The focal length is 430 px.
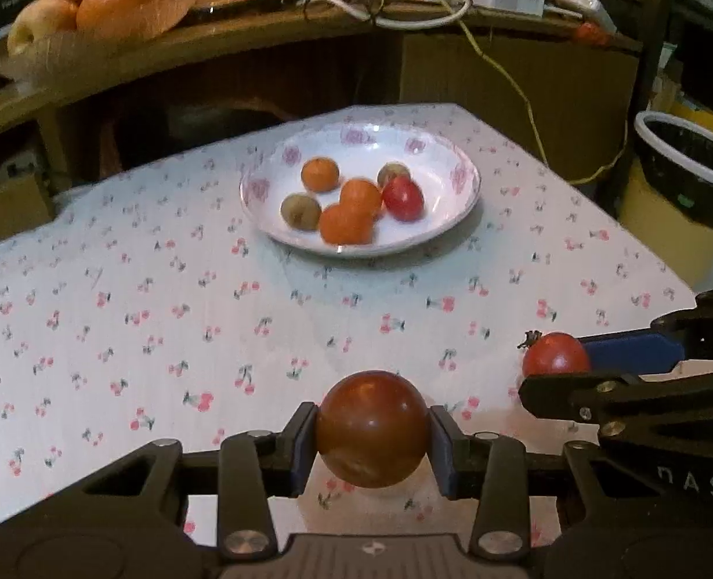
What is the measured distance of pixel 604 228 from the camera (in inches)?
12.11

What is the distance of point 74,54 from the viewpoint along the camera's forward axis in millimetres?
287

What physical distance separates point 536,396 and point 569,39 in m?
0.573

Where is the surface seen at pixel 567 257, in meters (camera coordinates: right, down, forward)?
(0.151, -0.024, 0.284)

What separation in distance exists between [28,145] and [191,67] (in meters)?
0.219

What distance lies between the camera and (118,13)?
286mm

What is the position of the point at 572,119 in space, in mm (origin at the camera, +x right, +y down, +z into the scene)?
(319, -259, 552)

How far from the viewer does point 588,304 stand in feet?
0.825

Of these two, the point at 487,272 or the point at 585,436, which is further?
the point at 487,272

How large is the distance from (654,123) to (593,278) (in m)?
0.538

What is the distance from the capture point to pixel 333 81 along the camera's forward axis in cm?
52.9

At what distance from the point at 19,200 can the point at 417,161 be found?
388 mm

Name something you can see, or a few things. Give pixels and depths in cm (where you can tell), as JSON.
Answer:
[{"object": "red tomato", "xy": [402, 198], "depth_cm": 29.7}, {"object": "dark brownish tomato", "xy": [372, 436], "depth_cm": 12.1}, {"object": "floral plate", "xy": [445, 207]}, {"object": "cluttered wooden shelf", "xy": [253, 44], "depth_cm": 37.8}, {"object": "lined bin", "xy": [700, 172], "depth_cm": 43.0}]

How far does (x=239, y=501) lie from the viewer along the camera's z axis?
70 mm

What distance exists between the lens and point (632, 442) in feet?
0.269

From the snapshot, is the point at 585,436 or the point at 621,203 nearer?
the point at 585,436

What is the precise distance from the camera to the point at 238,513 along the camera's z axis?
6.7 centimetres

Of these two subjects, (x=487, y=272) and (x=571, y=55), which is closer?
(x=487, y=272)
